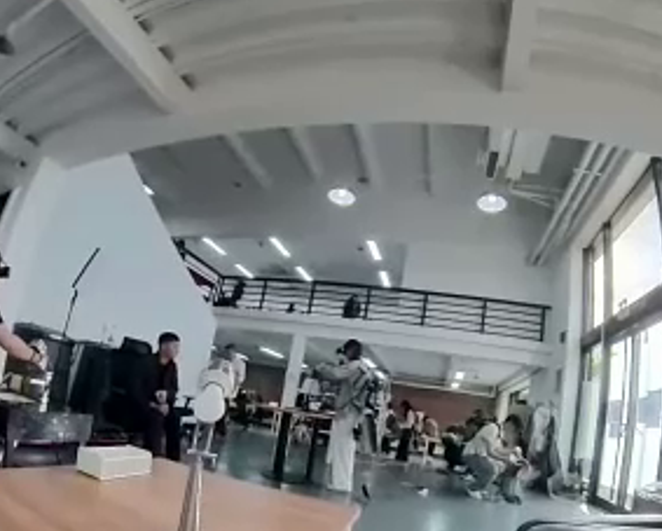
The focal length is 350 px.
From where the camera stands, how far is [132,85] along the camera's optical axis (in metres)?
2.36

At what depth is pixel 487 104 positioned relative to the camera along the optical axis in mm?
1718

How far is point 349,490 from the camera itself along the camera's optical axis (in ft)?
9.91

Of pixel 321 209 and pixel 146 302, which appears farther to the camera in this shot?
pixel 321 209

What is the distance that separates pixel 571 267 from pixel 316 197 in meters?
5.79

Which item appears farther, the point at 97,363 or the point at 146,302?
the point at 146,302

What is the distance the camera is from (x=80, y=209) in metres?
3.57

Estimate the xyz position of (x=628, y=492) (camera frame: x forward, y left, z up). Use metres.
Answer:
(2.718, -3.571, -2.471)

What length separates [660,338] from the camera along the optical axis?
10.052 feet

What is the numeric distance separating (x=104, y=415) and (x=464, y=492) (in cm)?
438.0

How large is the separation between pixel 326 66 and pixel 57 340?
3.09 metres

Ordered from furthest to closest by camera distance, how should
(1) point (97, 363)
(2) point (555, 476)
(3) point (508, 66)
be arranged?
1. (2) point (555, 476)
2. (1) point (97, 363)
3. (3) point (508, 66)

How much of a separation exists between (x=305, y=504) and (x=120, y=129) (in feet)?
8.86

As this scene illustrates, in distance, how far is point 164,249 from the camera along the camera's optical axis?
516.6cm

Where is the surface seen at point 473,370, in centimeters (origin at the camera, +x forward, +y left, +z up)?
(656.9, -290.1, -203.9)

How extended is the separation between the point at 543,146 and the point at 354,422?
5.20 metres

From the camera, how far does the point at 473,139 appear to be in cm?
652.4

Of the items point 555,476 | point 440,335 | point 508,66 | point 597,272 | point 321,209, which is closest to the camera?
point 508,66

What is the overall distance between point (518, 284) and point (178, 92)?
6858mm

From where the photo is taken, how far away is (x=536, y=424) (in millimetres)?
4899

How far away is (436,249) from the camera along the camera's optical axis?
25.335 ft

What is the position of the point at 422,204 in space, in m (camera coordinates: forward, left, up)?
(8.096, -2.021, 1.428)

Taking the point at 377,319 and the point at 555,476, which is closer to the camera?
the point at 555,476
